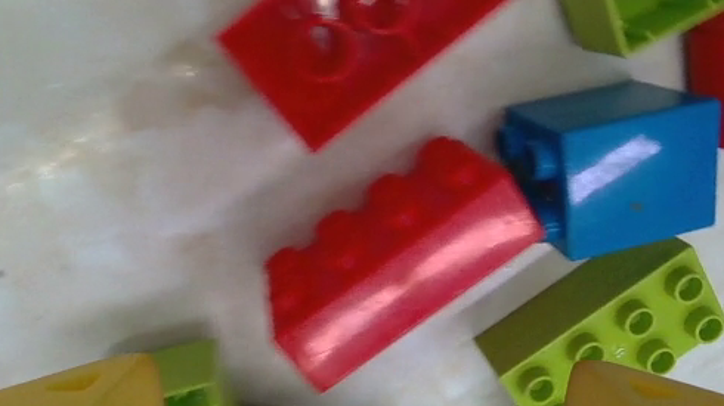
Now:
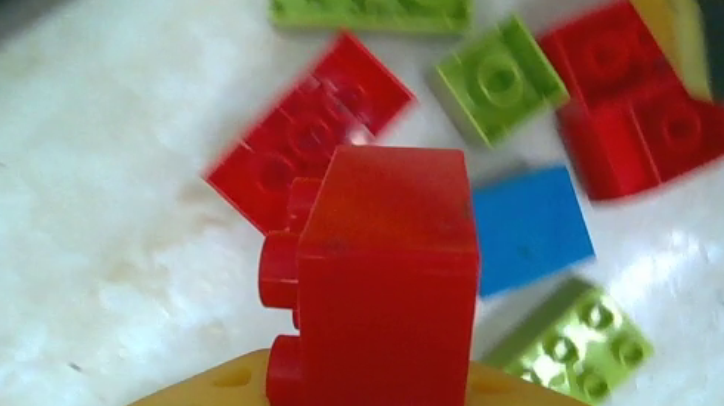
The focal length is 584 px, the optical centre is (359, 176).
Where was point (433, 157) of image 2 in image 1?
moved
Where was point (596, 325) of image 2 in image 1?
[680, 296]
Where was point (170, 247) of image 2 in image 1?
[145, 128]
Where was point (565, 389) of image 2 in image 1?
[624, 358]
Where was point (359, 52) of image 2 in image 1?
out of view
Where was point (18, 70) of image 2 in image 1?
out of view
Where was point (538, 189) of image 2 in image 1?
[681, 127]
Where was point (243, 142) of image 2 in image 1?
out of view
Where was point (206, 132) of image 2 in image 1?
out of view
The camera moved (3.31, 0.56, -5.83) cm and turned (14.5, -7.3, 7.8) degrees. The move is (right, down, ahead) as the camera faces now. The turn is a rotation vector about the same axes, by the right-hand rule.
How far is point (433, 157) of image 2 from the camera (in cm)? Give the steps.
Same point in image 1: it moved, so can't triangulate
Estimated depth ≈ 8.2 cm
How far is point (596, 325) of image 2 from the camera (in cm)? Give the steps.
Same point in image 1: (680, 296)
Lens distortion: small
With the camera's turn undone = (680, 296) rotated by (-14.5, 7.3, -7.8) degrees = (846, 421)
Disparity in x = 846 − 596 = 250 px
Pixels from centre = 846 − 359 = 487 px
Depth = (focal length × move right − pixels from centre × move ahead) ÷ disparity = (584 × 3.31 − 487 × (-5.83)) ÷ 250 = (1933.04 − (-2839.21)) ÷ 250 = 4772.25 ÷ 250 = 19.1 cm
